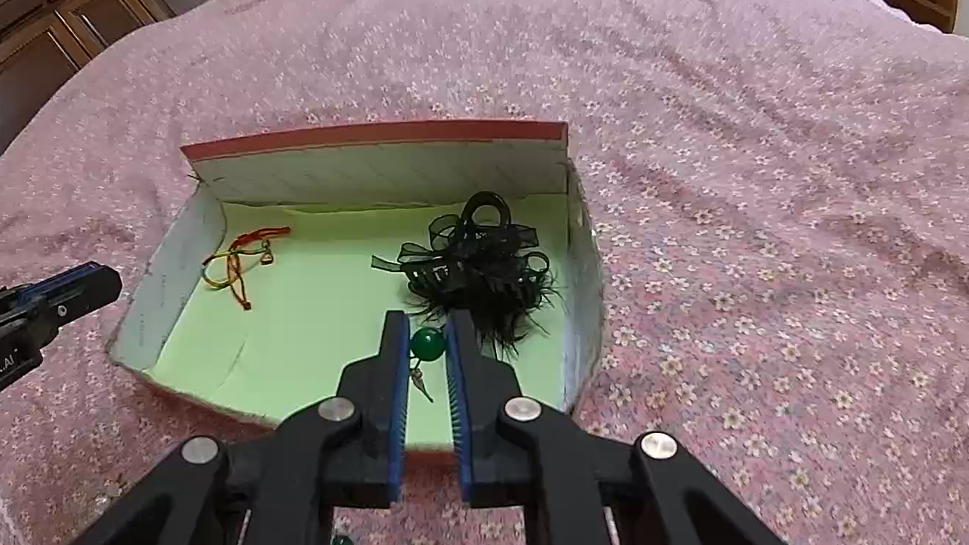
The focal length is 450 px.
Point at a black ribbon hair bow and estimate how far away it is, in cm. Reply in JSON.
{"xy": [473, 265], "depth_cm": 22.7}
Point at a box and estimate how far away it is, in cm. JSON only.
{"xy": [359, 190], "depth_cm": 29.8}
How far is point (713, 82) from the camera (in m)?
0.332
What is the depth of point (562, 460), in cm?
6.2
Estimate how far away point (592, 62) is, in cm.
40.1
